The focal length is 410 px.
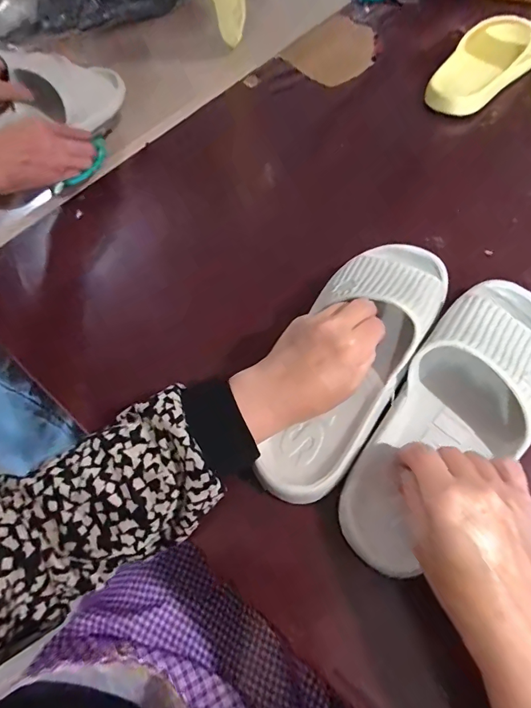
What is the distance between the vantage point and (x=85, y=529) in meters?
0.303

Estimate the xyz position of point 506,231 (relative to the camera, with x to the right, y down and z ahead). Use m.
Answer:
(0.274, -0.140, 0.453)

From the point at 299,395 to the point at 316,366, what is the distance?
27 millimetres

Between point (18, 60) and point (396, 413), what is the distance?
681mm

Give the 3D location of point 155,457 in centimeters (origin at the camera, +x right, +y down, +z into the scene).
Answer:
(-8.0, 7.5, 31.0)

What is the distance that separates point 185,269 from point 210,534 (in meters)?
0.383

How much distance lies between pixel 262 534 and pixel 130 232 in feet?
1.435

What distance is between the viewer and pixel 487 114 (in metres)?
0.545

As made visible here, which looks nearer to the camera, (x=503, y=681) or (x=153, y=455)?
(x=503, y=681)

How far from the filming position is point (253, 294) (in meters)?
0.733

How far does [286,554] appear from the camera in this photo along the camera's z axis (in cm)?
54.3

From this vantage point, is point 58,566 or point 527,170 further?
point 527,170

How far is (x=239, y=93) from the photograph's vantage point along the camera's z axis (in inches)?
23.96

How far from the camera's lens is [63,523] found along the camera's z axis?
11.74 inches

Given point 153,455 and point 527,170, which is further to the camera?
point 527,170

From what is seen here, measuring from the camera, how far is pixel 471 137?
52.7 centimetres

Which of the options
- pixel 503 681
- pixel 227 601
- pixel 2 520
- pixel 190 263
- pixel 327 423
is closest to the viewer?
pixel 503 681

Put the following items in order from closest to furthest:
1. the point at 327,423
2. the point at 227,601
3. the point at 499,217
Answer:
1. the point at 327,423
2. the point at 499,217
3. the point at 227,601

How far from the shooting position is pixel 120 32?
2.277 feet

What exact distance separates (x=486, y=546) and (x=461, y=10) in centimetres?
91.1

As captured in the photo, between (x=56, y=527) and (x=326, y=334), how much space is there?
0.234 m

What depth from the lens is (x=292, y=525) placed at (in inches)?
21.85

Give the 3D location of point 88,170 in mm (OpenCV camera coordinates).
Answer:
(-224, -234, 507)
